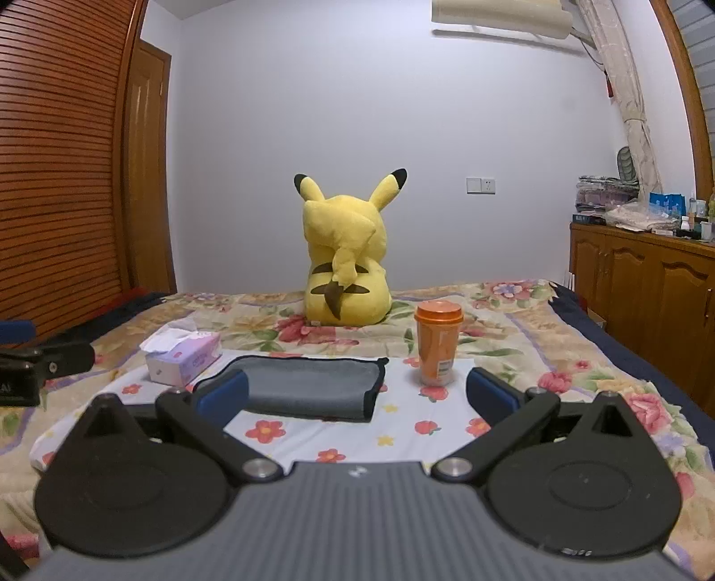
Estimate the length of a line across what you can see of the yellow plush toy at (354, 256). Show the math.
Actual size: about 36.0 cm
Edges: (351, 196), (358, 326)
Apparent size = sqrt((358 - 351)^2 + (326 - 196)^2) = 130 px
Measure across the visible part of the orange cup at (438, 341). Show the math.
Actual size: about 6.7 cm
Edges: (418, 344), (457, 340)
Apparent size = sqrt((457 - 418)^2 + (344 - 340)^2) = 39 px
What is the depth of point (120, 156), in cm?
88.2
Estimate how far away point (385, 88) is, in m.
1.65
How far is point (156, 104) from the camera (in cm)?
162.1
